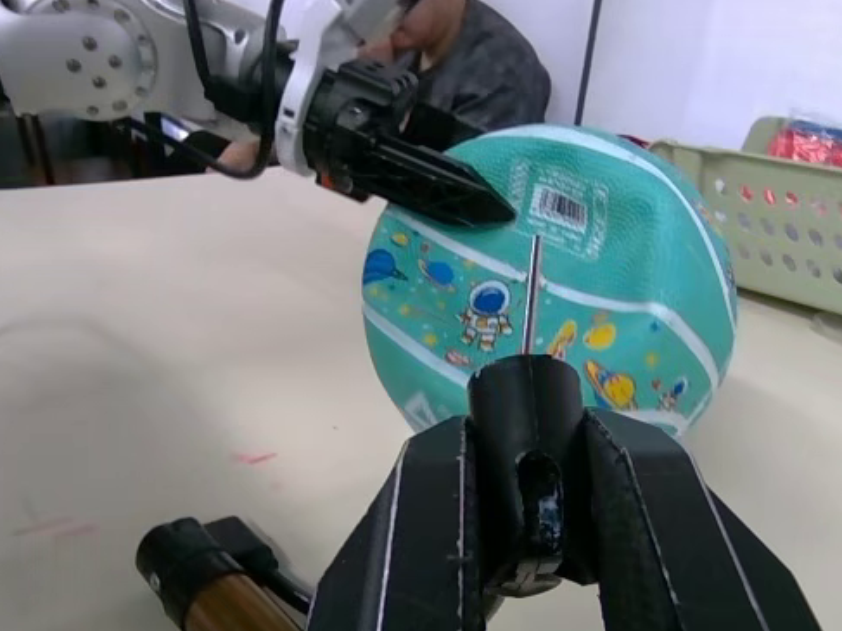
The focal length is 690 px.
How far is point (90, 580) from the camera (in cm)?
26.7
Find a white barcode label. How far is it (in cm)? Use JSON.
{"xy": [554, 206], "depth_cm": 28.9}
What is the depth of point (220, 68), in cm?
31.9
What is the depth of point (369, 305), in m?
0.322
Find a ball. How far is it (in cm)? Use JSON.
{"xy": [635, 280], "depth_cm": 26.2}
